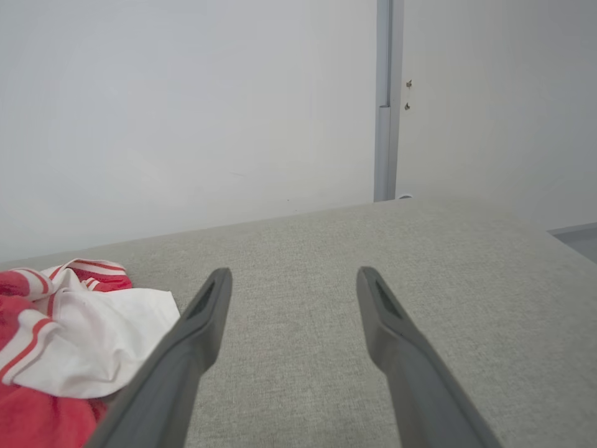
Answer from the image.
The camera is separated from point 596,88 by 628 mm.
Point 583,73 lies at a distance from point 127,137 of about 870 mm.
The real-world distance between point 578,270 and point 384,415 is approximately 230 mm.
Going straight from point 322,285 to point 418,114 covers 458 mm.
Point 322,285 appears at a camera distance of 274 mm.
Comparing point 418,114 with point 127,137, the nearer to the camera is point 127,137.
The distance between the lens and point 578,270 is 273 mm.
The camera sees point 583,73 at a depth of 609 mm.
